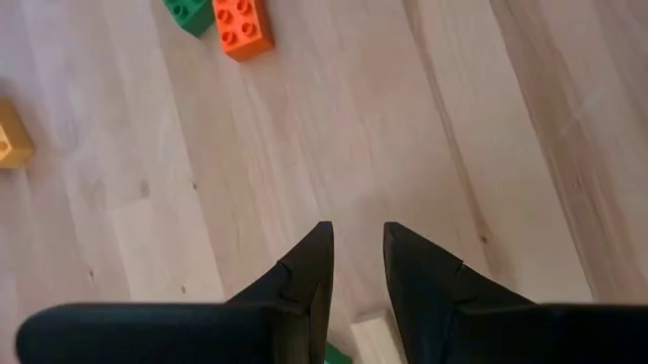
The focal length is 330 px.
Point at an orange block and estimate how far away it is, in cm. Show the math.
Position in the image: (241, 18)
Edges: (219, 32), (269, 22)
Size in pixels = √((269 − 219)² + (32 − 22)²) = 51 px
Physical size ≈ 3.5 cm
Distance = focal length × physical size ÷ size in pixels = 330 × 3.5 ÷ 51 = 22.6 cm
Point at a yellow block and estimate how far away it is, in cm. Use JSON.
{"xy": [16, 146], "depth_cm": 29.9}
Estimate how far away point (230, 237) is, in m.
0.250
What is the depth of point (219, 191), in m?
0.252
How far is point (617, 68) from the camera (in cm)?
17.7
